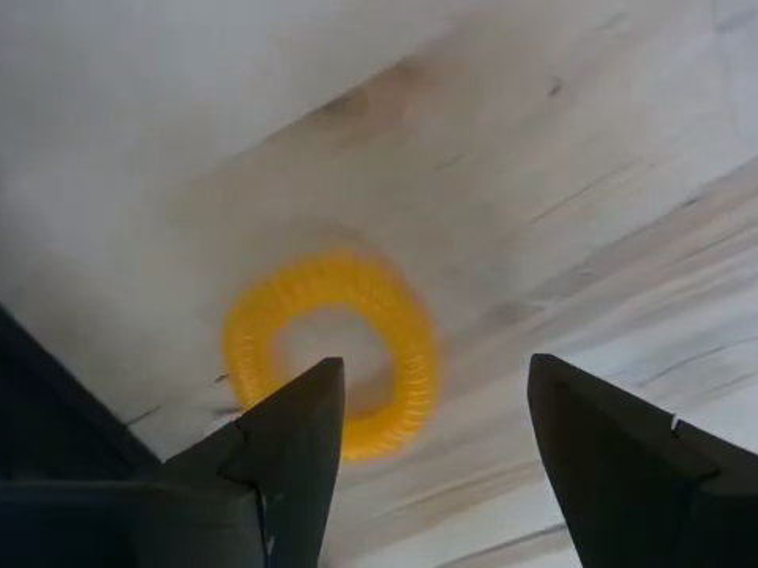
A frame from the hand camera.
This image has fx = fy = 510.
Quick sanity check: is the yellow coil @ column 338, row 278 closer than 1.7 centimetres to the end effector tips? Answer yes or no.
no
